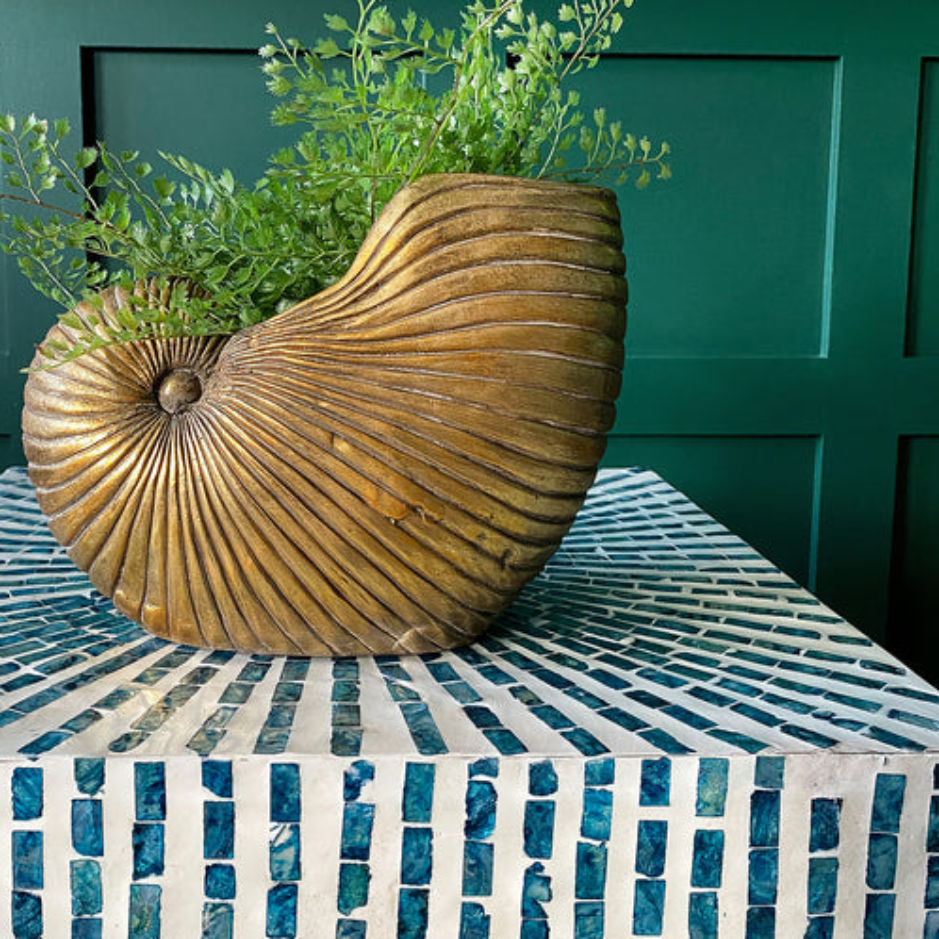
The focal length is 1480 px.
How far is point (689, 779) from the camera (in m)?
0.738
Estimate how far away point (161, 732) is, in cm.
75.7
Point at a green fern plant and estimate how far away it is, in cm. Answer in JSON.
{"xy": [327, 172], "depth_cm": 85.7}
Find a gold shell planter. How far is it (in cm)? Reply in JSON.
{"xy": [351, 436], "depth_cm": 81.2}
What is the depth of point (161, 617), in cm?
86.4
